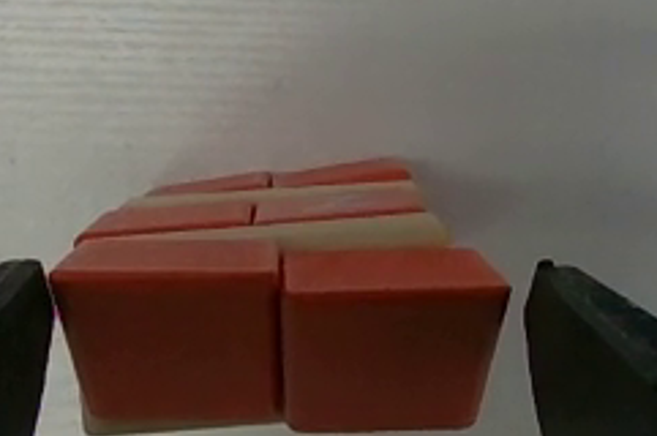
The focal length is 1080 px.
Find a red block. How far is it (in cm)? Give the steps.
Pixel: (385, 331)
Edges: (282, 340), (494, 340)
Size in pixels = 494 - 282 = 212 px
Real size ~ 2.8 cm
Depth = focal length * real size / size in pixels = 1080 * 2.8 / 212 = 14.3 cm
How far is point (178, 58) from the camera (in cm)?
24.9
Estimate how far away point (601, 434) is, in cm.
11.2
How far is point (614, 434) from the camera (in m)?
0.108
